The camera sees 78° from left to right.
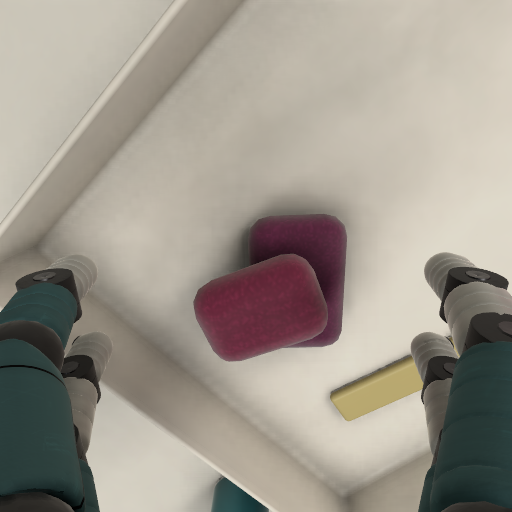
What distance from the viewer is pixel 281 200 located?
199mm

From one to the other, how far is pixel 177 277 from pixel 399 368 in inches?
6.90

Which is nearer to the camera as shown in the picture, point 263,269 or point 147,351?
point 263,269

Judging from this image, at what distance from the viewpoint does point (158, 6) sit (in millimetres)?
169

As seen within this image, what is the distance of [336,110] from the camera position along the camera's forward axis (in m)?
0.181

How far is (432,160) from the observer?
189 millimetres

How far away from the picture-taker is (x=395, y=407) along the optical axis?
0.838 feet

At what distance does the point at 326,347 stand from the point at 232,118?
0.172 meters

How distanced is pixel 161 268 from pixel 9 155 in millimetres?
116

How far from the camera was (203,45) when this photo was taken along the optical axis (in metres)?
0.165

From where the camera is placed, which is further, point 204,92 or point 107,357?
point 204,92

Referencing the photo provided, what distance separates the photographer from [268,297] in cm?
15.7

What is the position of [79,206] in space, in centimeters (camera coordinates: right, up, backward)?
(-11.4, 3.2, -20.3)

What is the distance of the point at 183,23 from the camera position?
0.130 m

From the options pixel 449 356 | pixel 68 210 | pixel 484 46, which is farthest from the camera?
pixel 68 210

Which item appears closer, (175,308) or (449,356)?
(449,356)

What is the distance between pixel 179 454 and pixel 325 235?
246mm

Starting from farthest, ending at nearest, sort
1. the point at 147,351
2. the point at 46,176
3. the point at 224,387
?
the point at 224,387 → the point at 147,351 → the point at 46,176

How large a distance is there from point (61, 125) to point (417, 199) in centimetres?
22.3

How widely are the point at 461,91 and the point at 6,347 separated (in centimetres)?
22.8

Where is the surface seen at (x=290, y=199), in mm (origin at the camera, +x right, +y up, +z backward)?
(22, 36, -199)

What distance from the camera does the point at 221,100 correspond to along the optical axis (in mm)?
180

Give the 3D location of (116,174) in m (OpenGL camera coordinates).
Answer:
(-0.087, 0.051, -0.196)
